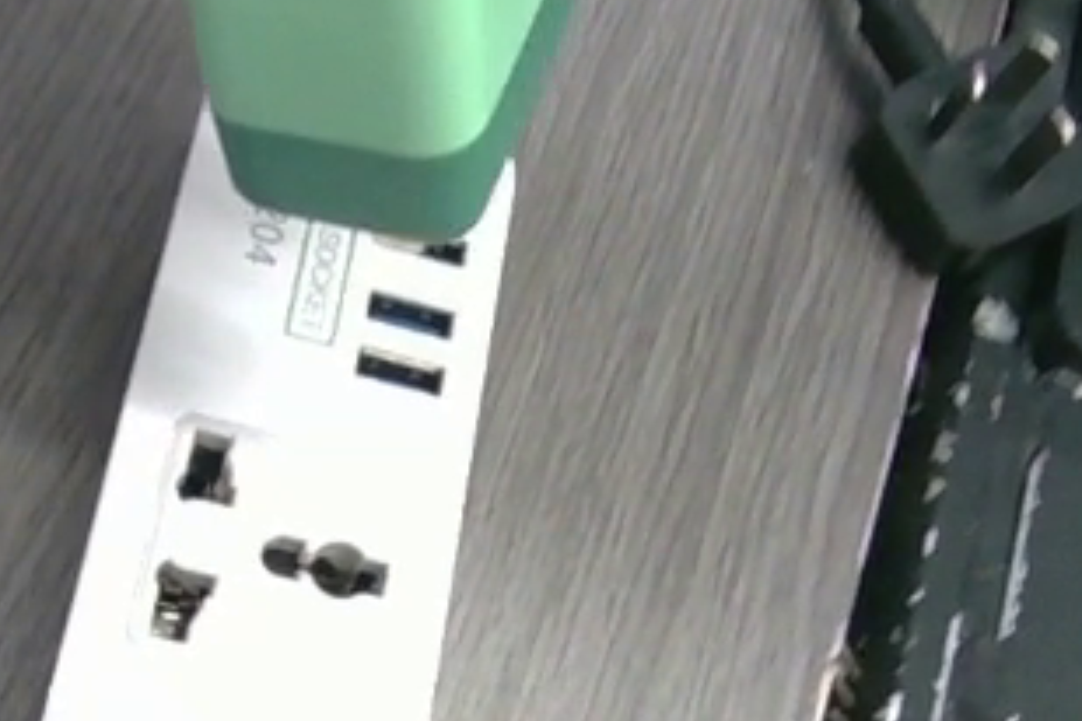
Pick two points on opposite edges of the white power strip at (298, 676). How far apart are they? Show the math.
Real size ~ 4.7 cm
Edges: (67, 636), (429, 699)
Size in the image = sqrt((429 - 67)**2 + (699 - 636)**2) = 367 px
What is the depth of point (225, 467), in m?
0.20
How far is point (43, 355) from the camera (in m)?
0.23
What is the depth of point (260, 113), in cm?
13.4
